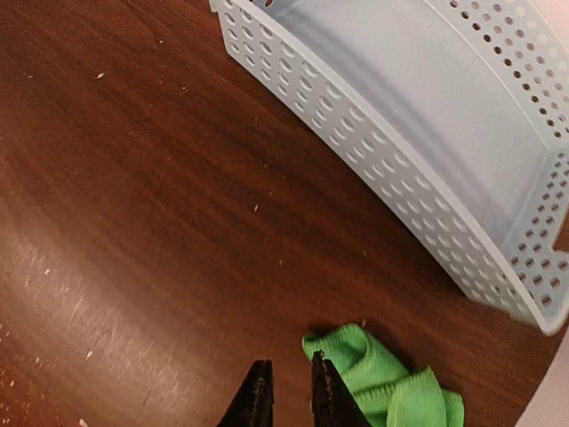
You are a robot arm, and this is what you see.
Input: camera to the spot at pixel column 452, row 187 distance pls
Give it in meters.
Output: 0.207 m.
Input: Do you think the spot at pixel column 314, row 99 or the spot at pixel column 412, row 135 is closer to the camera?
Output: The spot at pixel column 314, row 99.
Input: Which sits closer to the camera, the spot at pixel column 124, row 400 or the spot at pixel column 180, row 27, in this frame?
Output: The spot at pixel column 124, row 400.
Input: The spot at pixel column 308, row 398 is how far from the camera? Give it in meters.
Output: 0.183 m.
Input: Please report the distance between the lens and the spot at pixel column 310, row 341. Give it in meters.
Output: 0.180 m.
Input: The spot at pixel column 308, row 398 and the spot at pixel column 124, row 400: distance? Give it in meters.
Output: 0.134 m.
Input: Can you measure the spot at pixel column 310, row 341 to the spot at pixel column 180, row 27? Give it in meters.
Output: 0.247 m.
